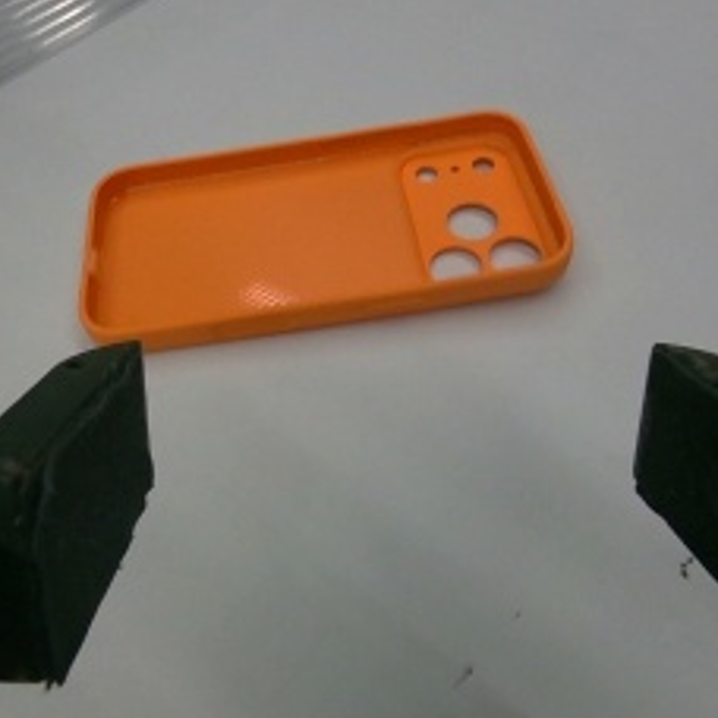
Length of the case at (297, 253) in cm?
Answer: 15.5
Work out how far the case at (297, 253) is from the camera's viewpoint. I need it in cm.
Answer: 22.8
